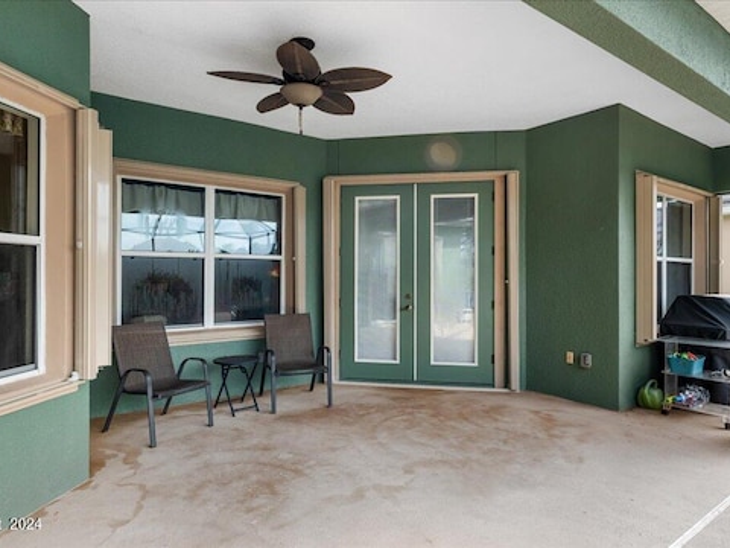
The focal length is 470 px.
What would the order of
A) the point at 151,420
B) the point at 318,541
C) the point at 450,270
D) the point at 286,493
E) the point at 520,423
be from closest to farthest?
the point at 318,541 → the point at 286,493 → the point at 151,420 → the point at 520,423 → the point at 450,270

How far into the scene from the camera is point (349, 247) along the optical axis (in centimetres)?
540

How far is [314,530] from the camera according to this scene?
2.25m

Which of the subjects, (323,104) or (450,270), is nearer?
(323,104)

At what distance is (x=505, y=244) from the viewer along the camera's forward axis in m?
5.11

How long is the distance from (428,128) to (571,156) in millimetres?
1443

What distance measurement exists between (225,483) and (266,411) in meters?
1.47

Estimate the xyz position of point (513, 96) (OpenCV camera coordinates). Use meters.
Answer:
(1.27, -1.53, 4.13)

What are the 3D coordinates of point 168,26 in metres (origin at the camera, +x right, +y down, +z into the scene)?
(-1.23, -1.54, 2.93)

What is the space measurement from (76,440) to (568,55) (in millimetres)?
3976

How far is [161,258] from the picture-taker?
173 inches

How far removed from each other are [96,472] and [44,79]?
7.49ft

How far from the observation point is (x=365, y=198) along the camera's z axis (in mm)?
5381

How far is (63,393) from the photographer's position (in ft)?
8.34

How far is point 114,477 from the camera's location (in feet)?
9.23

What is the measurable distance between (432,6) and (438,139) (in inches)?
101

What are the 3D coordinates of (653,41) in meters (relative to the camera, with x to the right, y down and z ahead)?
(1.26, -1.02, 2.12)

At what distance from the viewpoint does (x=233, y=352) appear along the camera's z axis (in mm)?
4759

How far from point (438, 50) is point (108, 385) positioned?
373 cm

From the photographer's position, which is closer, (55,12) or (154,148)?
(55,12)

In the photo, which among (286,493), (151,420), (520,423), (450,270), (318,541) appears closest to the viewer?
(318,541)

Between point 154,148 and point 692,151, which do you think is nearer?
point 154,148

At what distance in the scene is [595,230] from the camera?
4.52 m
